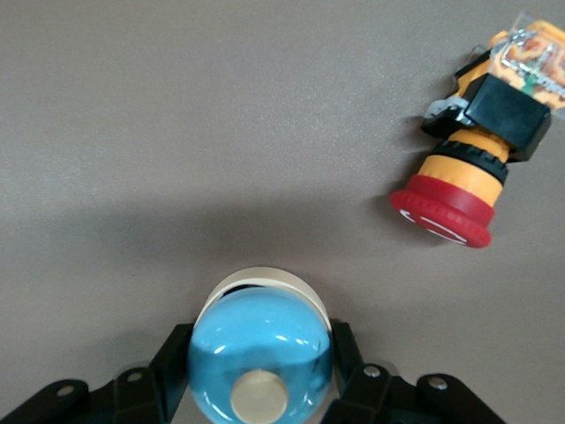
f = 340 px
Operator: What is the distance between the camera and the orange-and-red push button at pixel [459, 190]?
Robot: It's roughly 4.5 in from the lens.
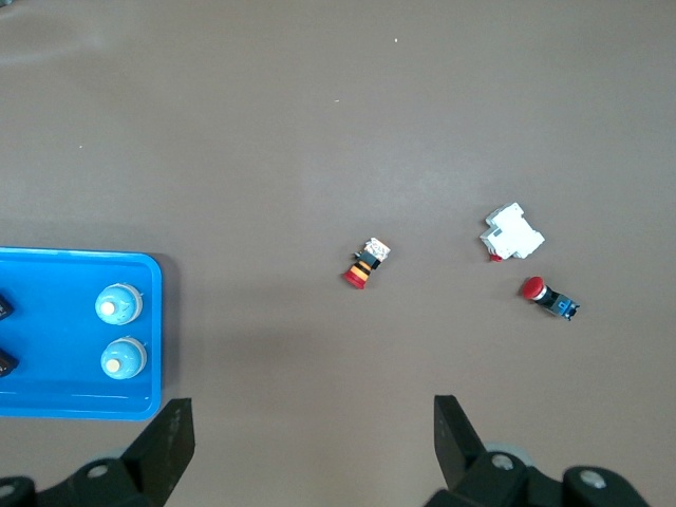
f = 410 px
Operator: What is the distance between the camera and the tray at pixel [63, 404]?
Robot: It's roughly 25.4 in from the lens.
